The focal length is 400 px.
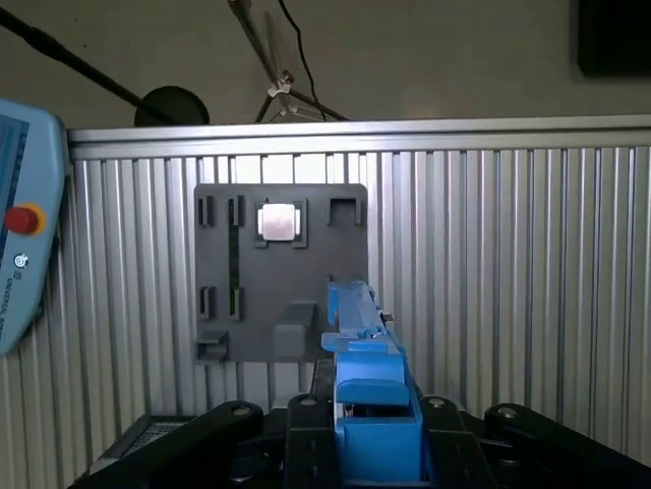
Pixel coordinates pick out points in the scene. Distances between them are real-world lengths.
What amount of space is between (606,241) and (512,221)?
0.12 metres

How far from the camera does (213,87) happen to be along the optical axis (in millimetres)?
1254

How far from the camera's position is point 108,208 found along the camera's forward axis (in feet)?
1.60

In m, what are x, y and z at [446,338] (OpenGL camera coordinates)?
(0.147, -0.107, -0.489)

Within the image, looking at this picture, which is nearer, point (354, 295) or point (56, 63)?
point (354, 295)

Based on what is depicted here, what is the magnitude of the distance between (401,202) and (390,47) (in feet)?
3.18

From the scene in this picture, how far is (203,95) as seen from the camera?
1.26 meters

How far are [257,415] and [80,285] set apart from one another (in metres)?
0.48

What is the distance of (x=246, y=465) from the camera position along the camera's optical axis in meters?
0.10

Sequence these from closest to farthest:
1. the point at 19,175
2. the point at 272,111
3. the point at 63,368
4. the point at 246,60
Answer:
the point at 19,175, the point at 63,368, the point at 272,111, the point at 246,60

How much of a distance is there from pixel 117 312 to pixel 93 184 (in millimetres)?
158

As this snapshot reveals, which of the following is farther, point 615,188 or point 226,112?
point 226,112

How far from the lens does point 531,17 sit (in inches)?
49.19

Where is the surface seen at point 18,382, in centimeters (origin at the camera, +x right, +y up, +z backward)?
(-38.6, -16.7, -50.2)

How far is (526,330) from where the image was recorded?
0.49 m

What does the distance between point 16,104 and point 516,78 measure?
1.30 metres

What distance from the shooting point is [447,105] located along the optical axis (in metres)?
1.26

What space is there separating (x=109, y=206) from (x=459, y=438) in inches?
19.76

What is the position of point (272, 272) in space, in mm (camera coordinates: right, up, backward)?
(-63, -26, -480)

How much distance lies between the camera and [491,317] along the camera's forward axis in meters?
0.49

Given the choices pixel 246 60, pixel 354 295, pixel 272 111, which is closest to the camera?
pixel 354 295

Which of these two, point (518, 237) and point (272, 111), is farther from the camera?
point (272, 111)

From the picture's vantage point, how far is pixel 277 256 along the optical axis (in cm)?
47.8
